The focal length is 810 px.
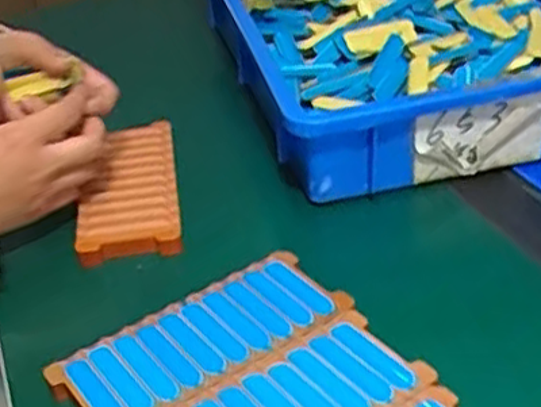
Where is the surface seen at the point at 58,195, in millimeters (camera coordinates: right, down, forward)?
(-149, -6, 565)

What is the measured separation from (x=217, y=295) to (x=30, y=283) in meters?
0.269

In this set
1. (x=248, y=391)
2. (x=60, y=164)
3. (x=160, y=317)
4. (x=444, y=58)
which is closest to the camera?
(x=248, y=391)

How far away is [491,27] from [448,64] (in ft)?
0.249

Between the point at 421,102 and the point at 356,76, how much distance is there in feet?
0.352

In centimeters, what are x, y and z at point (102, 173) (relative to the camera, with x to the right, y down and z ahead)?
(-12.1, -2.1, 57.7)

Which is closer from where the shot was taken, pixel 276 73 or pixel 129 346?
pixel 129 346

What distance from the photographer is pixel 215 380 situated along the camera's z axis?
43.8cm

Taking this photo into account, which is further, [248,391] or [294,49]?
[294,49]

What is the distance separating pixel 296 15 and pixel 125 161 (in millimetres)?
233

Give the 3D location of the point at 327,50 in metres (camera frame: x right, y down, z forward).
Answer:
(0.047, -0.125, 0.690)

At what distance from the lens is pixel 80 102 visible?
0.568 metres

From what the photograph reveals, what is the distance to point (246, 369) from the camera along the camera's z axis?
0.445 meters

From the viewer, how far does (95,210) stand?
583mm

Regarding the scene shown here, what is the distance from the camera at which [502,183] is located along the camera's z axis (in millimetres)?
604

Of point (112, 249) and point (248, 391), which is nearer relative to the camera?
point (248, 391)

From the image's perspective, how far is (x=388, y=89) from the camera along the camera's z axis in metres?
0.629

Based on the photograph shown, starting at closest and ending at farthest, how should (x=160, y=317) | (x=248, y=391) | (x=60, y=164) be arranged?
(x=248, y=391), (x=160, y=317), (x=60, y=164)

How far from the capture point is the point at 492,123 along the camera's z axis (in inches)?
23.17

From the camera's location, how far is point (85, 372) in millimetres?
452

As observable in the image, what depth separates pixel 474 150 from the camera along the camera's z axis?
0.596m

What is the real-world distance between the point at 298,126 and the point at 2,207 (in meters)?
0.204

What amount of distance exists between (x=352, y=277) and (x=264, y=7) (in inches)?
11.60
